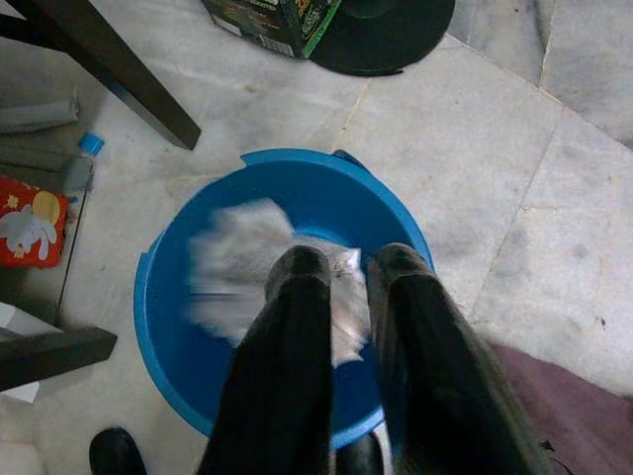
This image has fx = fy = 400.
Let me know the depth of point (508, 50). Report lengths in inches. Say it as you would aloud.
twenty-five inches
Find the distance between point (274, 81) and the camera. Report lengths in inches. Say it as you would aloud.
twenty-five inches
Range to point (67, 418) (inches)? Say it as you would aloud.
twenty-three inches
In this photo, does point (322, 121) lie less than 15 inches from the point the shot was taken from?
no
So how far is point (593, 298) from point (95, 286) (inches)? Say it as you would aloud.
thirty inches
